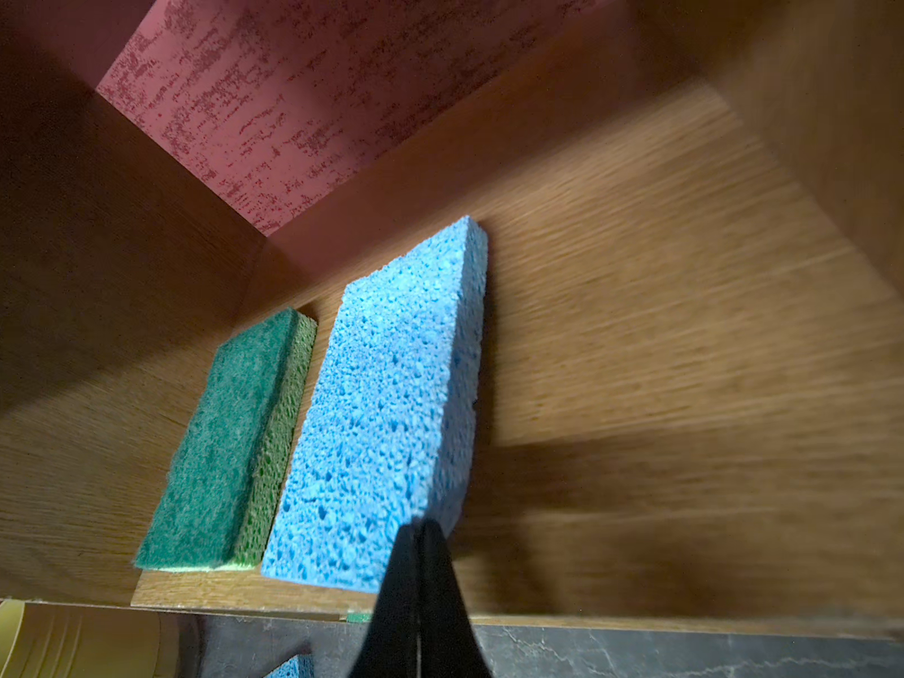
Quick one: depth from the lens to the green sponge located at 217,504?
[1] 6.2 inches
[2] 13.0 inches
1
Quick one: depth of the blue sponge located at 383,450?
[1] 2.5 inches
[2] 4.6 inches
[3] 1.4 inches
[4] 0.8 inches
2
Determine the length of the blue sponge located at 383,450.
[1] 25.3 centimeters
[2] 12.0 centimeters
2
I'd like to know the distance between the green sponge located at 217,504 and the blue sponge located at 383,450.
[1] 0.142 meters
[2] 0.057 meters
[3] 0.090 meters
3
